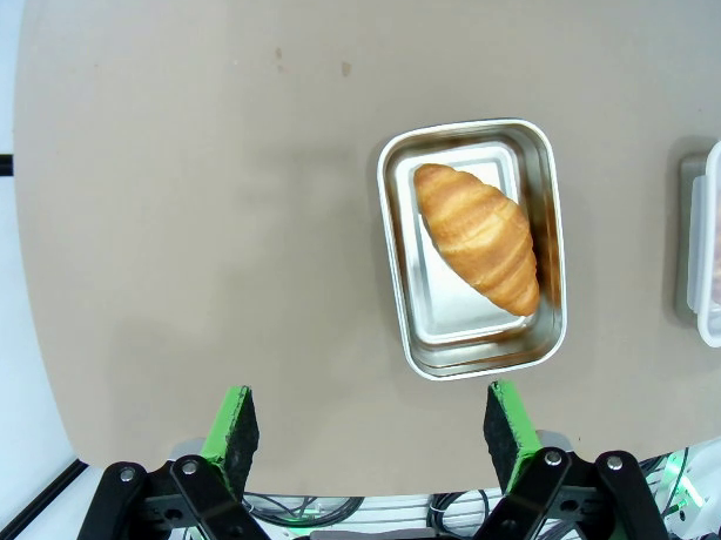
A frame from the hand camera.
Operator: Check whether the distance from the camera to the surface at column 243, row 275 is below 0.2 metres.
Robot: Nope
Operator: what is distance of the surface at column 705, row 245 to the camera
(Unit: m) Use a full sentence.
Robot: In camera coordinates, the surface at column 705, row 245 has a depth of 0.280 metres.
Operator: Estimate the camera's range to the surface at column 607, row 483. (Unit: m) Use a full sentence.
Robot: Looking through the camera, the surface at column 607, row 483 is about 0.078 metres away.
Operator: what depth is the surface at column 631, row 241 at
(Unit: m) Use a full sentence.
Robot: The camera is separated from the surface at column 631, row 241 by 0.337 metres.
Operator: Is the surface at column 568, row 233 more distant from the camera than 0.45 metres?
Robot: Nope
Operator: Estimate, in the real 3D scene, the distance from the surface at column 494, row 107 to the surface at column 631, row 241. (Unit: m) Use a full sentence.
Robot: The Euclidean distance from the surface at column 494, row 107 to the surface at column 631, row 241 measures 0.175 metres.
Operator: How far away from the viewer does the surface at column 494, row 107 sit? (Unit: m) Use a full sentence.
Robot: Looking through the camera, the surface at column 494, row 107 is about 0.322 metres away.
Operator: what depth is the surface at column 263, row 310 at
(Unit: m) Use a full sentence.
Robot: From the viewpoint of this photo, the surface at column 263, row 310 is 0.366 metres away.
